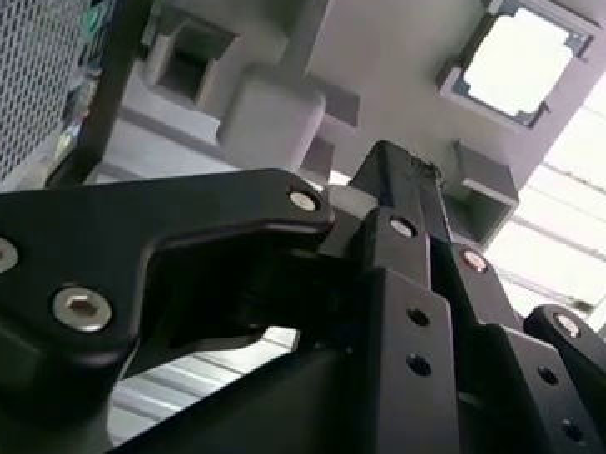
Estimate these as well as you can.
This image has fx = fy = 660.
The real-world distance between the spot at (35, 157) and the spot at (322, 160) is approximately 0.138 m.
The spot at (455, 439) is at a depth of 0.072 m.
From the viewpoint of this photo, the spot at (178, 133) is 0.381 m away.
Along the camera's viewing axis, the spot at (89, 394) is 0.071 m out.
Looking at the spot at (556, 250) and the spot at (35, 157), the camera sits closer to the spot at (35, 157).
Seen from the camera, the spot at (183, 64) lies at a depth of 0.334 m.
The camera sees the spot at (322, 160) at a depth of 0.349 m.
